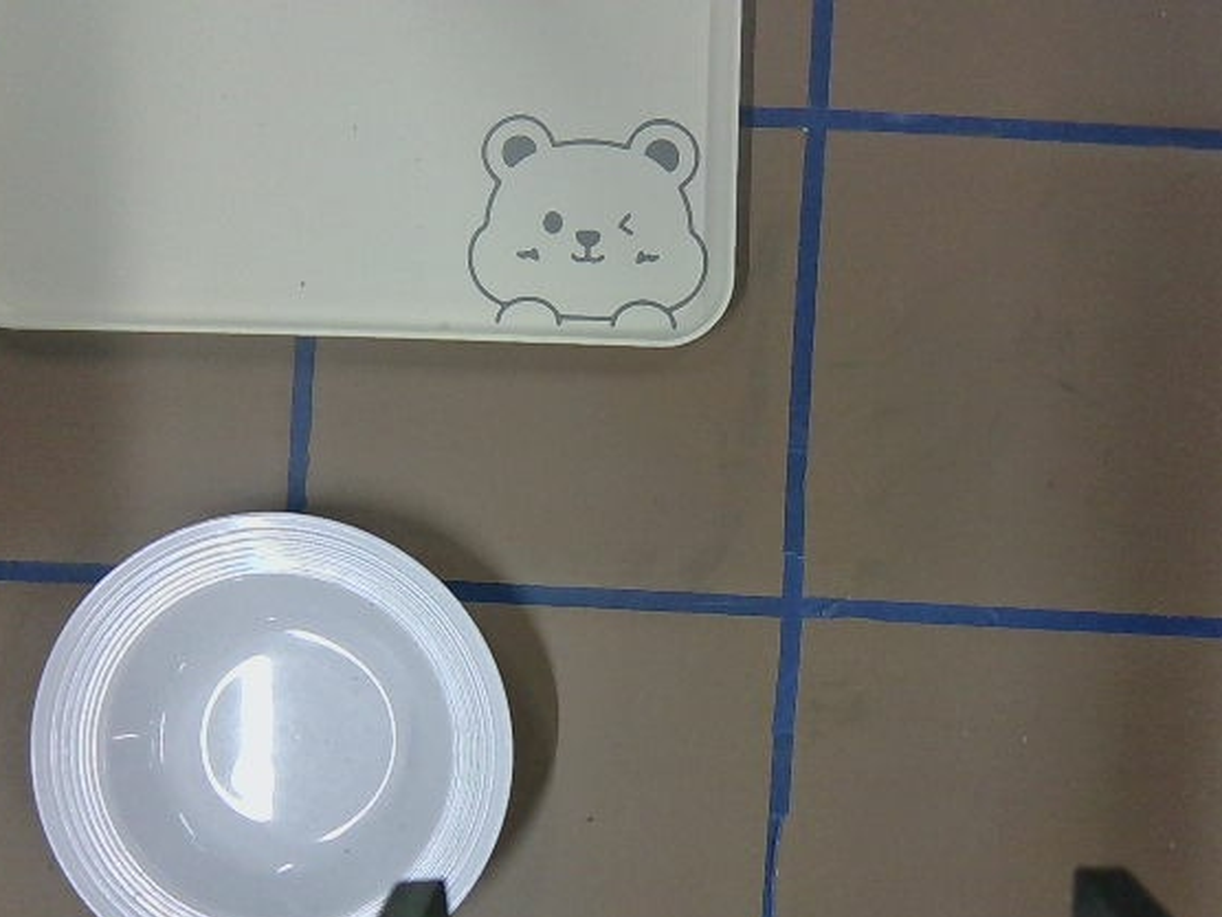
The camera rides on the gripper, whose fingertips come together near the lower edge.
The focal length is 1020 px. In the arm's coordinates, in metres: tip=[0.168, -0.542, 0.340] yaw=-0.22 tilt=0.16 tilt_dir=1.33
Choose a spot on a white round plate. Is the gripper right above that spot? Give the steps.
White round plate: pixel (271, 737)
Spot straight below the gripper: (705, 680)
Error right in the image ≈ -0.211 m
Error up in the image ≈ -0.023 m
Image right, in the arm's axes = (cos(yaw), sin(yaw)) = (cos(-0.22), sin(-0.22)) = (0.976, -0.218)
Image up, in the arm's axes = (-sin(yaw), cos(yaw)) = (0.218, 0.976)
Move = error right × image right + error up × image up = -0.211 × (0.976, -0.218) + (-0.023) × (0.218, 0.976) = (-0.211, 0.024) m
Target = tip + move = (0.168, -0.542) + (-0.211, 0.024) = (-0.043, -0.518) m
Distance to move = √((-0.211)² + 0.024²) = 0.212 m
Lined up (within 0.02 m)? 0.212 ≥ 0.02, so no
